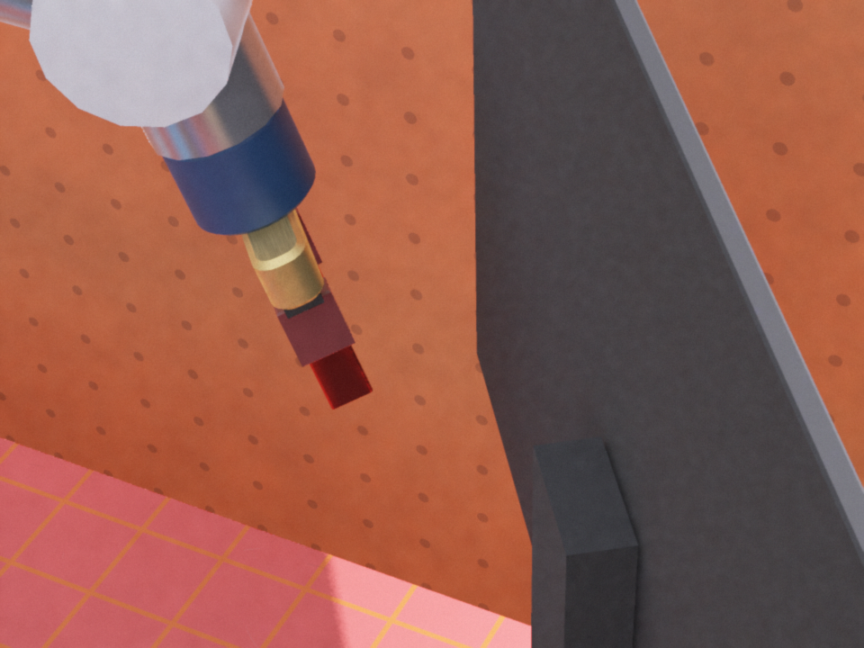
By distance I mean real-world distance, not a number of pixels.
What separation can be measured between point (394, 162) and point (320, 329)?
8.82 inches

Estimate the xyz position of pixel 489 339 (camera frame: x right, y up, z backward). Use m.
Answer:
(0.028, -0.008, -1.027)

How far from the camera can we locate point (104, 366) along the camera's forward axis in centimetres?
141.1

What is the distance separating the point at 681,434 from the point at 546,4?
0.656ft

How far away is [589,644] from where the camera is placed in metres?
0.751

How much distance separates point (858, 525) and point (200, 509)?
68.6cm

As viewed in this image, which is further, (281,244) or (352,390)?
(352,390)

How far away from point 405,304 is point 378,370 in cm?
6.3

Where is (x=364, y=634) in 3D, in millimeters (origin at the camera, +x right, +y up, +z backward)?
(-34, -156, -1064)

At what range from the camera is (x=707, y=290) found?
58.8 cm

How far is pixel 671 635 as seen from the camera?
693mm

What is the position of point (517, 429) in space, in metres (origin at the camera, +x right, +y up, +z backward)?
(0.039, -0.048, -0.971)

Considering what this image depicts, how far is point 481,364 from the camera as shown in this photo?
1064 millimetres

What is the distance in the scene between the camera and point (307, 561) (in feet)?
3.620

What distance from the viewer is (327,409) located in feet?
4.373

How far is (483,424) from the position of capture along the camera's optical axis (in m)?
1.274

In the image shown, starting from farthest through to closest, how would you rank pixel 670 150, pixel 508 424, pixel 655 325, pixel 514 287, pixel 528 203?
pixel 508 424 → pixel 514 287 → pixel 528 203 → pixel 655 325 → pixel 670 150

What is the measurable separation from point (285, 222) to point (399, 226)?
10.03 inches

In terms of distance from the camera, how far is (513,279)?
3.046 feet

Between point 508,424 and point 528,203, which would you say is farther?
point 508,424

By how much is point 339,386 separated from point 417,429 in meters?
0.299

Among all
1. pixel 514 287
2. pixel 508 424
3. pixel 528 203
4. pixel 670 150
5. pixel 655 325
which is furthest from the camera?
pixel 508 424

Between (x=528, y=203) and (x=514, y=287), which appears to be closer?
(x=528, y=203)
